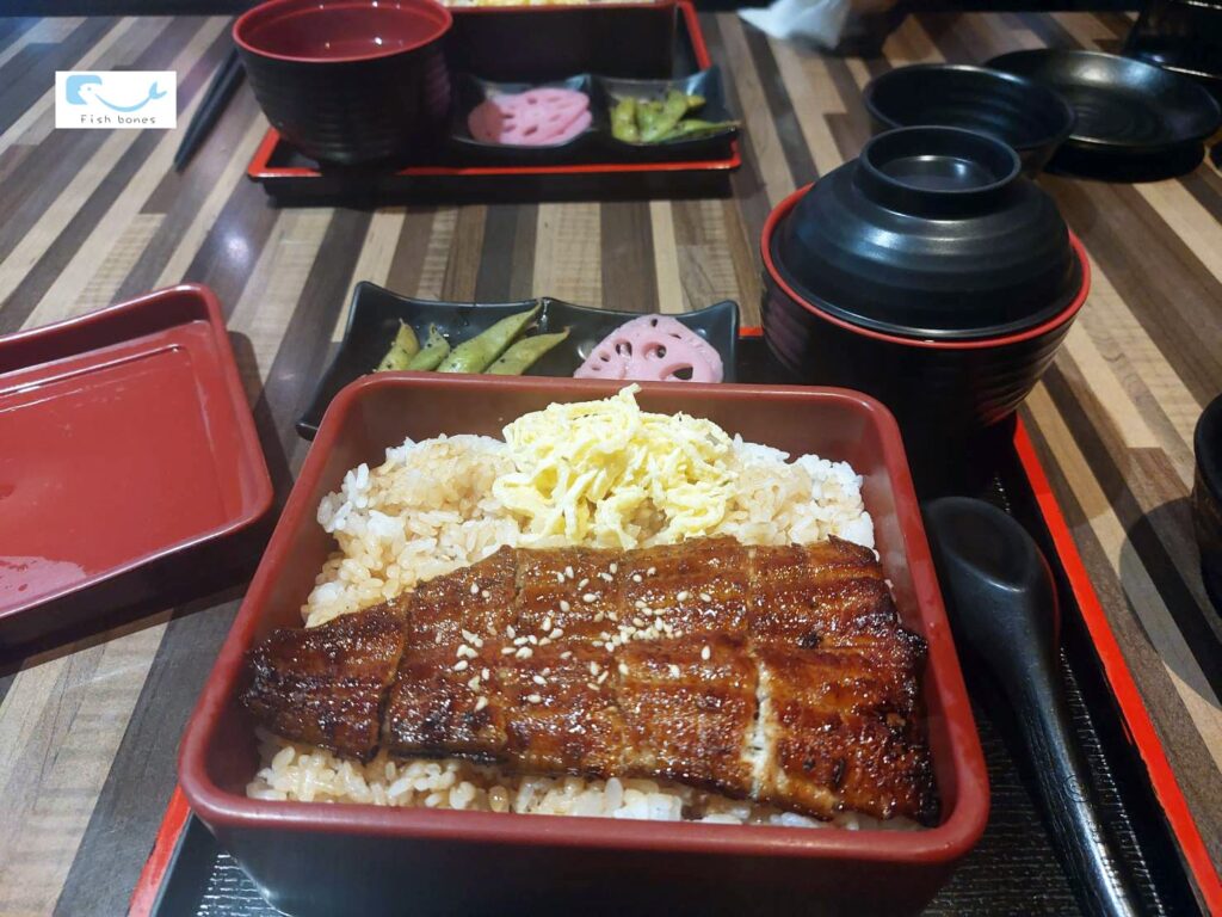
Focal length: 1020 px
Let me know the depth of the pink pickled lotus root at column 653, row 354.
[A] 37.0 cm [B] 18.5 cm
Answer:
A
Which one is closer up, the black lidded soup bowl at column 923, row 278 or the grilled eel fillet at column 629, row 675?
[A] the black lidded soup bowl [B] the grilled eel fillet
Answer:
B
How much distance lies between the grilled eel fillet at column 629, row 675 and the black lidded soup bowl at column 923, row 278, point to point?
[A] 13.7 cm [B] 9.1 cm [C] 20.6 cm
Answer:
A
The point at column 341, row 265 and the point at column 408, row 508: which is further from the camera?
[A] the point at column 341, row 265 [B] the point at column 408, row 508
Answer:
A
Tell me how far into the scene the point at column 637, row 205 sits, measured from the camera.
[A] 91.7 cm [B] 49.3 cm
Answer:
B
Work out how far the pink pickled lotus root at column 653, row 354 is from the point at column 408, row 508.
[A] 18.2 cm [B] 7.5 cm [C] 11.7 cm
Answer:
C
